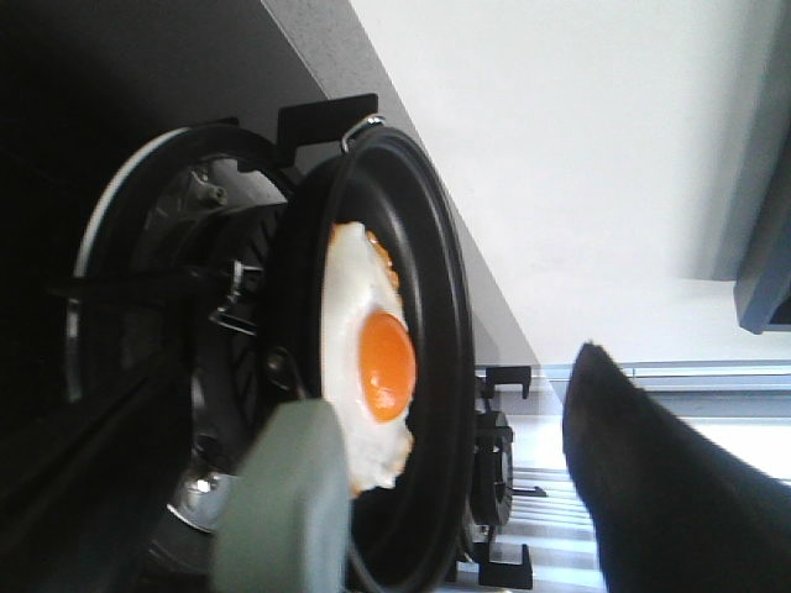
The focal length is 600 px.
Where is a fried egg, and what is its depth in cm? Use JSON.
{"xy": [368, 370], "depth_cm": 21.5}
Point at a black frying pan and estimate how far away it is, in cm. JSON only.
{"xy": [383, 185], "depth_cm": 25.1}
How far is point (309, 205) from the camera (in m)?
0.17
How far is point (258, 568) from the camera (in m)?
0.08
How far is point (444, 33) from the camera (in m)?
0.46
